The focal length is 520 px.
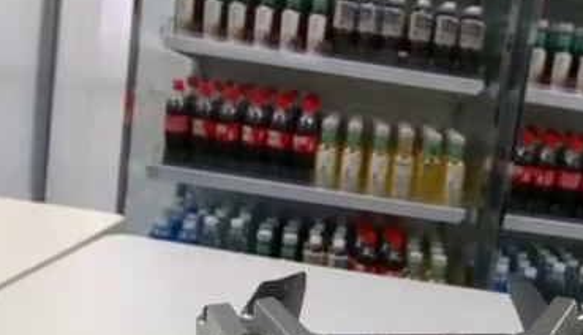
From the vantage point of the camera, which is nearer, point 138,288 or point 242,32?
point 138,288

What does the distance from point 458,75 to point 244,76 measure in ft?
2.362

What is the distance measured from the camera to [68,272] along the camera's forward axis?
0.585 meters

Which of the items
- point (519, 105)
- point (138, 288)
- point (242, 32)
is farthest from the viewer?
point (242, 32)

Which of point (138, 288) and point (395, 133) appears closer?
point (138, 288)

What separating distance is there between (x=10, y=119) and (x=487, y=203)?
190.3 centimetres

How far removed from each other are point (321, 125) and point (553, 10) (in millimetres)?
815

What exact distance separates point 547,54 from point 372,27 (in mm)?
503

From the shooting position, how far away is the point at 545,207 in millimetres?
1388

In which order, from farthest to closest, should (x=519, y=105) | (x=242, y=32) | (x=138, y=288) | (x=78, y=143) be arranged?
1. (x=78, y=143)
2. (x=242, y=32)
3. (x=519, y=105)
4. (x=138, y=288)

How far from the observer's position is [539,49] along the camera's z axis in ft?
4.417

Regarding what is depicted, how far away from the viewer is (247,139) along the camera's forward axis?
1.458 meters

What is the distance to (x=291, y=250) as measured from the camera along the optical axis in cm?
147.5

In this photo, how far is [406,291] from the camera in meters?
0.607

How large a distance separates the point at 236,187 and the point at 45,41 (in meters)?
1.233

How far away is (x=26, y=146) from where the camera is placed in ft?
7.427

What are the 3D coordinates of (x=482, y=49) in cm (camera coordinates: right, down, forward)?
(54.3, -33.5, 140.1)

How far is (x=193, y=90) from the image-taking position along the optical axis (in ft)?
4.965

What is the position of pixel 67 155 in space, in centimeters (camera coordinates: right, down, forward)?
(-89.5, -5.1, 226.8)

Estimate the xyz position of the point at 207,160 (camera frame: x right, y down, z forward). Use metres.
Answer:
(-0.225, -0.021, 1.495)

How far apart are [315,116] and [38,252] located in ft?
3.041

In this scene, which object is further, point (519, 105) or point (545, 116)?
point (545, 116)

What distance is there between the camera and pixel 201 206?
167.9 centimetres
